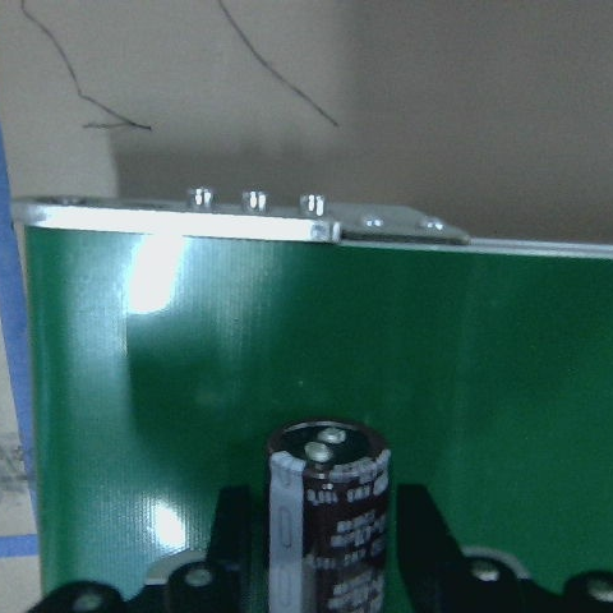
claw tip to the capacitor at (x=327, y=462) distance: 3.7 cm
